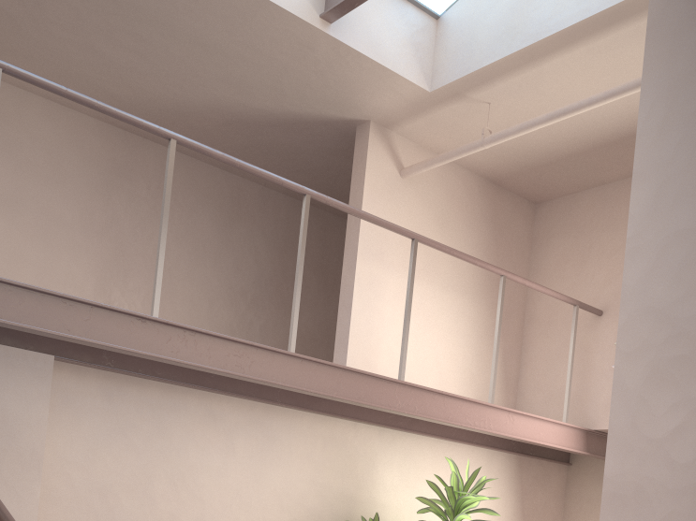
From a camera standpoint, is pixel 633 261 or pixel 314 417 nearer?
pixel 633 261

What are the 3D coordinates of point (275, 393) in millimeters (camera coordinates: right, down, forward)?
(-487, 863, 5712)

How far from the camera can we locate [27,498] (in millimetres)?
4406

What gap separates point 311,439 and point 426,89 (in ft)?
8.17

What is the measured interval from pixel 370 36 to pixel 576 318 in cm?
253

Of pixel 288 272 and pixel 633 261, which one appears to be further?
pixel 288 272

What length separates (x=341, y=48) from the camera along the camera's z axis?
597 centimetres

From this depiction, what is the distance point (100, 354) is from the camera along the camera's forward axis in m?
5.01

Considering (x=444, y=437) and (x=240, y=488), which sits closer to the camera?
(x=240, y=488)

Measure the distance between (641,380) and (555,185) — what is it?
20.9 ft

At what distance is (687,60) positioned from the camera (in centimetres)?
144

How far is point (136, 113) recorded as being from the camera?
717 cm

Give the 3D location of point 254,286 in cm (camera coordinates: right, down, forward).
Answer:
(-85, 24, 797)

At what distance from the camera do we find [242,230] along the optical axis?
8.00 m

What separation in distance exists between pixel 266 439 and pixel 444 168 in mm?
2797

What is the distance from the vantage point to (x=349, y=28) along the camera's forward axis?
5.97 m

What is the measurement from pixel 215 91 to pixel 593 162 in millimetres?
2884

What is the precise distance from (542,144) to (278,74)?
2017 millimetres

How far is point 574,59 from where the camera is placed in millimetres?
5772

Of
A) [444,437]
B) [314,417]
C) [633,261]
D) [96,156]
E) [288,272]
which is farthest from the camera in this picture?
[288,272]

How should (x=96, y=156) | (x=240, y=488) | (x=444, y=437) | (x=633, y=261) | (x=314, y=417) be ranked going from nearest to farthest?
1. (x=633, y=261)
2. (x=240, y=488)
3. (x=314, y=417)
4. (x=444, y=437)
5. (x=96, y=156)

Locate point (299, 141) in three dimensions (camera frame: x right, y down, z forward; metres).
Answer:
(-0.38, -0.89, 7.30)

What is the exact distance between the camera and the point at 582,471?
7424 millimetres
